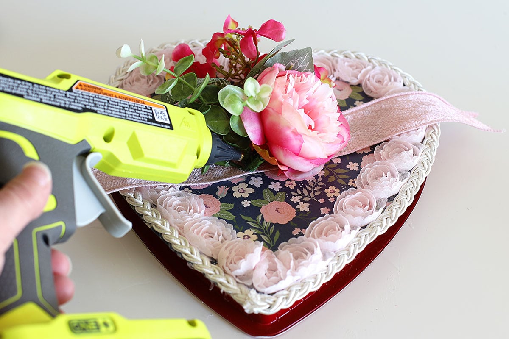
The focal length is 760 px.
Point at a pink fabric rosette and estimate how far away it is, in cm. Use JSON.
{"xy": [297, 123], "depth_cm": 50.6}
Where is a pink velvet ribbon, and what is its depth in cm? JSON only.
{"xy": [361, 131], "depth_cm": 59.0}
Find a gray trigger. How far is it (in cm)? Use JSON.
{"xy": [95, 198], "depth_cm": 46.5}
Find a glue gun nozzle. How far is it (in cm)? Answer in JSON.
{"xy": [223, 151], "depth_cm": 52.9}
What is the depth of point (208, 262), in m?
0.49
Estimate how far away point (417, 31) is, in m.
0.76
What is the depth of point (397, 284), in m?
0.52
